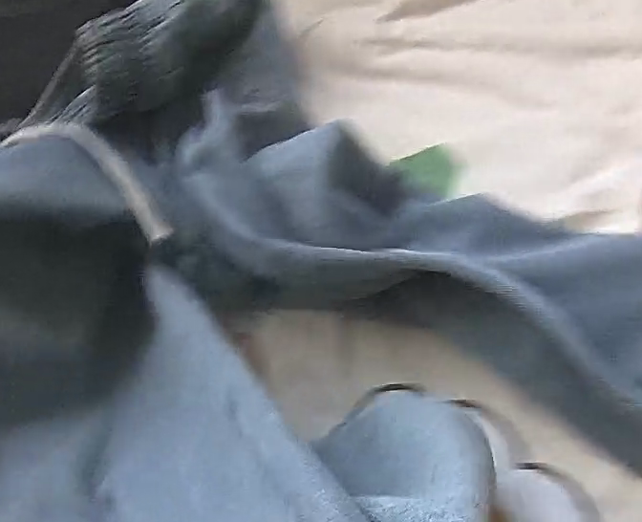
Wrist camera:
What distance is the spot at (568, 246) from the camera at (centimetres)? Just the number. 35.5
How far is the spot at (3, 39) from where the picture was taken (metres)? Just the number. 0.585
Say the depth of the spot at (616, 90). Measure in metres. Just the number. 0.404
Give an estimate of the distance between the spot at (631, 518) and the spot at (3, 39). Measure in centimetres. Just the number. 62.4
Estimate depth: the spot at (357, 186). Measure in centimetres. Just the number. 40.2
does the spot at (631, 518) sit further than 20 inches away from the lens no
